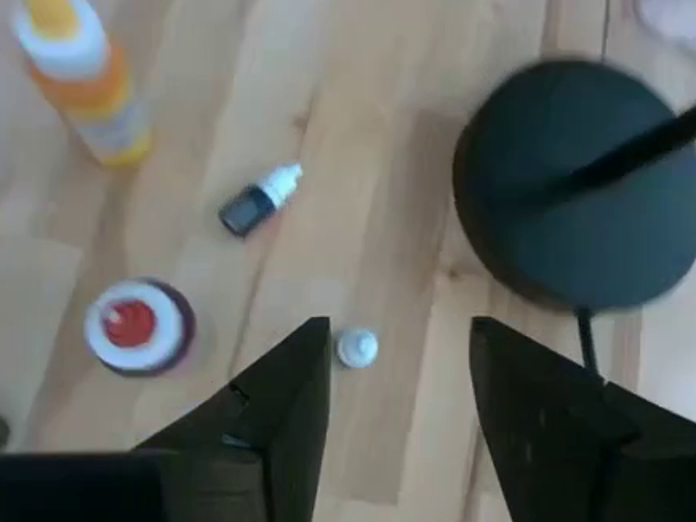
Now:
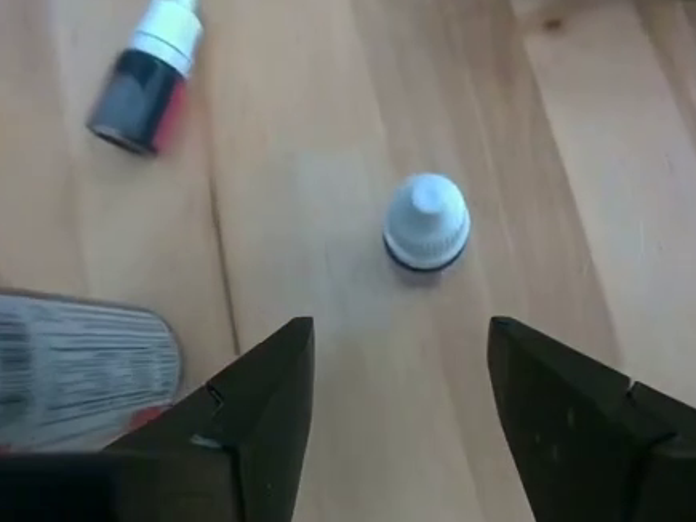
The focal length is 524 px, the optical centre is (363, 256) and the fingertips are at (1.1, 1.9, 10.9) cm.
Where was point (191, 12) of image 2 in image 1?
[294, 180]
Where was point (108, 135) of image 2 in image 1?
[228, 223]
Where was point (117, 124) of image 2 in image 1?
[236, 220]
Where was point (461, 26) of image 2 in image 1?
[413, 252]
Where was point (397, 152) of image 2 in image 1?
[356, 296]
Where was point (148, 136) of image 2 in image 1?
[246, 232]
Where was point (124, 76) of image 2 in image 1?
[250, 199]
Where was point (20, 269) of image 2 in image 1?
[140, 261]
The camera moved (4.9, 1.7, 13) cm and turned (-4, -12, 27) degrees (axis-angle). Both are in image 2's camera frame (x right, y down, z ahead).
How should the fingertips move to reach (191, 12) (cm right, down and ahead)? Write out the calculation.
In image 1: (294, 180)
Lens distortion: small
With the camera's turn undone = (294, 180) rotated by (4, 12, -27) degrees = (365, 159)
Parallax in x = 365 - 191 = 174 px
Pixels from centre = 365 - 363 = 2 px
Depth = (focal length * move right - pixels from centre * move ahead) / parallax = (524 * 4.9 - 2 * 13) / 174 = (2567.6 - 26) / 174 = 2541.6 / 174 = 14.6 cm
Right of the camera = (x - centre x) * depth / focal length = (191 - 363) * 14.6 / 524 = -4.8 cm
Down from the camera = (y - centre y) * depth / focal length = (12 - 256) * 14.6 / 524 = -6.8 cm
From the fingertips = (right, down, depth) - fingertips = (-4.8, -6.8, 14.6) - (1.1, 1.9, 10.9) = (-5.9, -8.7, 3.7) cm
Between the fingers? no
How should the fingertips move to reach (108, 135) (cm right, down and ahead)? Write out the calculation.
In image 1: (228, 223)
Lens distortion: small
With the camera's turn undone = (228, 223) rotated by (4, 12, -27) degrees = (328, 227)
Parallax in x = 328 - 108 = 220 px
Pixels from centre = 328 - 363 = -35 px
Depth = (focal length * move right - pixels from centre * move ahead) / parallax = (524 * 4.9 - (-35) * 13) / 220 = (2567.6 - (-455)) / 220 = 3022.6 / 220 = 13.7 cm
Right of the camera = (x - centre x) * depth / focal length = (108 - 363) * 13.7 / 524 = -6.7 cm
Down from the camera = (y - centre y) * depth / focal length = (135 - 256) * 13.7 / 524 = -3.2 cm
From the fingertips = (right, down, depth) - fingertips = (-6.7, -3.2, 13.7) - (1.1, 1.9, 10.9) = (-7.8, -5.1, 2.8) cm
Between the fingers? no
